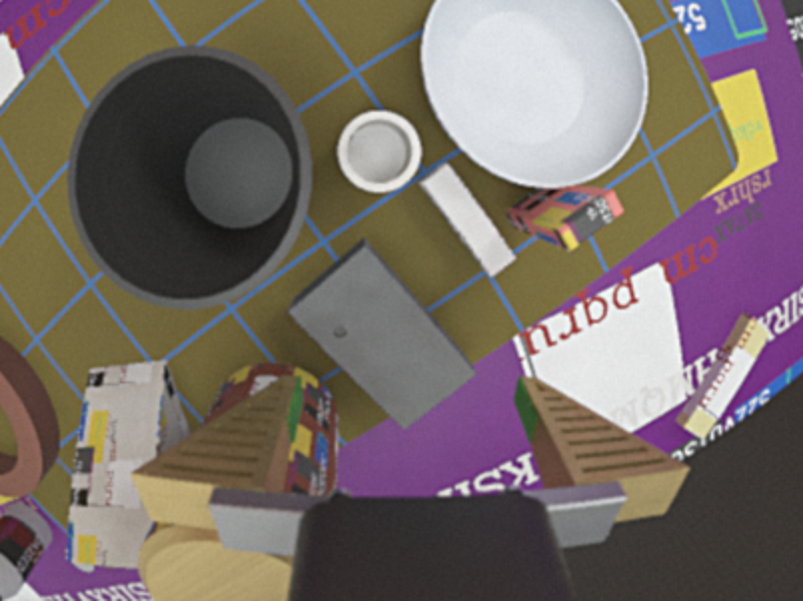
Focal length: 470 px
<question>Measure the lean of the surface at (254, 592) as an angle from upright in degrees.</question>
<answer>90 deg</answer>
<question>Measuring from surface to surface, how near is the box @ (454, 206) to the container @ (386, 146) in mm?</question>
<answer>7mm</answer>
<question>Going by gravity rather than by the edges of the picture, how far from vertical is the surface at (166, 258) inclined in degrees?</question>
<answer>9 deg</answer>
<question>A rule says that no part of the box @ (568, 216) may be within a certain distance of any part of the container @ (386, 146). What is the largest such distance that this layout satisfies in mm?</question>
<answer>50mm</answer>
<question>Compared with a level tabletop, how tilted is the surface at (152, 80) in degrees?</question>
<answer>81 deg</answer>
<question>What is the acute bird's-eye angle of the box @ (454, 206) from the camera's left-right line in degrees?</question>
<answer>52 deg</answer>
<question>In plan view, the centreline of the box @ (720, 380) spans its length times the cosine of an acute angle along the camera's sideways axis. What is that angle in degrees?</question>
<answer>60 deg</answer>
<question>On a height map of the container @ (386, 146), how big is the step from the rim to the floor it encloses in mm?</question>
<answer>20mm</answer>
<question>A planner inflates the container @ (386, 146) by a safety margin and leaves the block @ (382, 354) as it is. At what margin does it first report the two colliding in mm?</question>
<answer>23mm</answer>
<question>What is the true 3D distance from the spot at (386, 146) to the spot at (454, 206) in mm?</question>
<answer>40mm</answer>
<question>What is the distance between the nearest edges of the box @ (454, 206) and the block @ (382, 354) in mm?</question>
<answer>34mm</answer>
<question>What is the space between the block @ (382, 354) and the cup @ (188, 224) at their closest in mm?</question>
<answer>29mm</answer>
